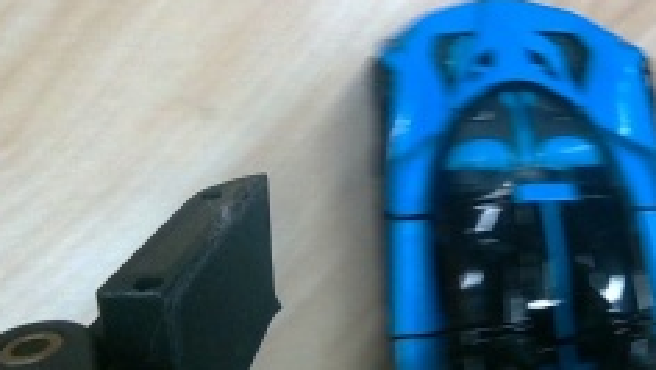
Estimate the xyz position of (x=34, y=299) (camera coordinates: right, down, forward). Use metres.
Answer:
(-0.069, 0.027, 0.156)

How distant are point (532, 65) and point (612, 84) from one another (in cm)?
1.9

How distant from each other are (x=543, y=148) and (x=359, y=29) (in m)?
0.070

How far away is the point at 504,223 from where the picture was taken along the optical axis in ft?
0.394

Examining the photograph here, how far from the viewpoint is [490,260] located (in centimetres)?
11.8

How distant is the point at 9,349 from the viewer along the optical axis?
69 millimetres

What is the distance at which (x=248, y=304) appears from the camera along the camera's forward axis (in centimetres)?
9.3

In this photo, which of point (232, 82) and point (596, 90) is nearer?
point (596, 90)

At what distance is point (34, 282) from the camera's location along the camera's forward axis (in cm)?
15.7

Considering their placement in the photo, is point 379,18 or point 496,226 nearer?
point 496,226

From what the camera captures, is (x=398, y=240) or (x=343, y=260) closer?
(x=398, y=240)

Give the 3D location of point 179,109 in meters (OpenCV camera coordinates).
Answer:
(-0.039, -0.020, 0.169)

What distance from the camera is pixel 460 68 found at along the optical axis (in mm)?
139

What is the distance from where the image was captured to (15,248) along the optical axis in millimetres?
160

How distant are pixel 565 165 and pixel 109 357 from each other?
0.309 feet

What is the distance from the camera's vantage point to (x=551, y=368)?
0.359ft

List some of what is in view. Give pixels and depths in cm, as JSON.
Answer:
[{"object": "car", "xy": [523, 226], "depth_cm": 11.9}]

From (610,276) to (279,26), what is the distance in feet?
0.370
